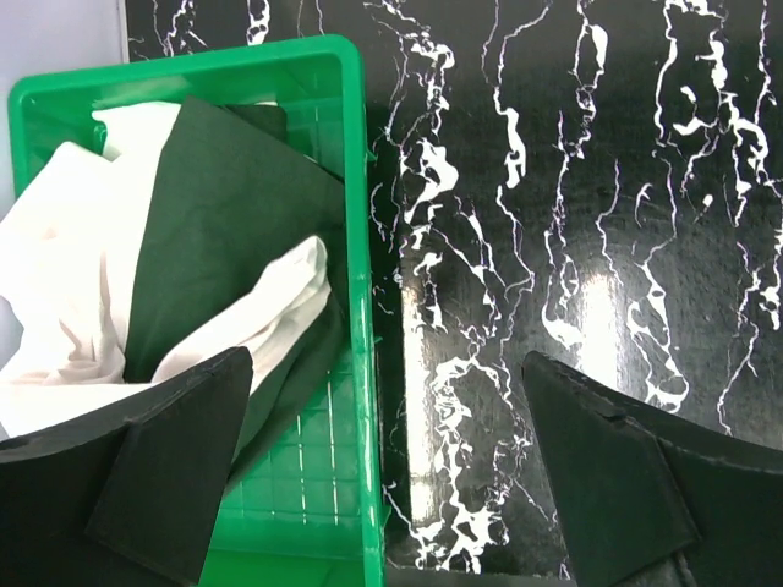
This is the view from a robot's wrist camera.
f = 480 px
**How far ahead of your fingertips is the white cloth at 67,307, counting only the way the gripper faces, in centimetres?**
10.6 centimetres

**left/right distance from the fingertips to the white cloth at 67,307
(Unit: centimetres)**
left 20.5 centimetres

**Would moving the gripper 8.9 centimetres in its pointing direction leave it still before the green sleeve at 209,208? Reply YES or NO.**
YES

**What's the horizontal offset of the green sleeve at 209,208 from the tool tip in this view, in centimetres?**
left 11.8 centimetres

